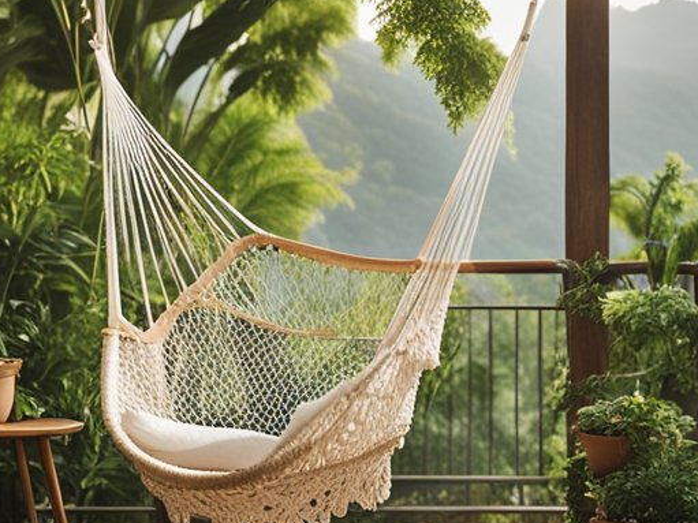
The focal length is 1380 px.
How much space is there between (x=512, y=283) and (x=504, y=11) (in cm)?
295

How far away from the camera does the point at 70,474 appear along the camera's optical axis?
4.41 m

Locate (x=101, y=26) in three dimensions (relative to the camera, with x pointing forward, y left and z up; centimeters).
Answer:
(344, 62, 59)

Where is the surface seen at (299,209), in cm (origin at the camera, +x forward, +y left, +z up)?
(743, 27, 28)

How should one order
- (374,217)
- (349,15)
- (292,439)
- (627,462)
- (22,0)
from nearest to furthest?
(292,439) < (627,462) < (22,0) < (349,15) < (374,217)

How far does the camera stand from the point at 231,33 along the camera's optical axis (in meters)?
5.78

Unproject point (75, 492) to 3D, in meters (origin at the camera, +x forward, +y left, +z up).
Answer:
(4.40, 0.88, -0.74)

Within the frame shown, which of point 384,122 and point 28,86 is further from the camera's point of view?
point 384,122

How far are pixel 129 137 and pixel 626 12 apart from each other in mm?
13433

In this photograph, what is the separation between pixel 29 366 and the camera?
4190 mm

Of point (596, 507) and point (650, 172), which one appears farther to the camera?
point (650, 172)

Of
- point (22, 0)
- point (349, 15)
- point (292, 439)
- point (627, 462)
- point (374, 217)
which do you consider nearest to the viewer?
point (292, 439)

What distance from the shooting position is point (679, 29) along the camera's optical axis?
52.9ft

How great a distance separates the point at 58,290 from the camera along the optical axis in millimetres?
4511

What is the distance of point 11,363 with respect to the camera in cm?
370

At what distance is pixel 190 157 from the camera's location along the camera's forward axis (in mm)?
6599

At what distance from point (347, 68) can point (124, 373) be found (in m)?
11.7

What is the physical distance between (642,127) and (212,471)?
43.1ft

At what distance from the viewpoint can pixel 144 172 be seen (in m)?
3.66

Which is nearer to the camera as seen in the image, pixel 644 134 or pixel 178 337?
pixel 178 337

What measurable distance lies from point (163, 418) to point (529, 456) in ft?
26.3

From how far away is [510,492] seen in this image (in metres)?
10.1

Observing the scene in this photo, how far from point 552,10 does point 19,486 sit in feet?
37.4
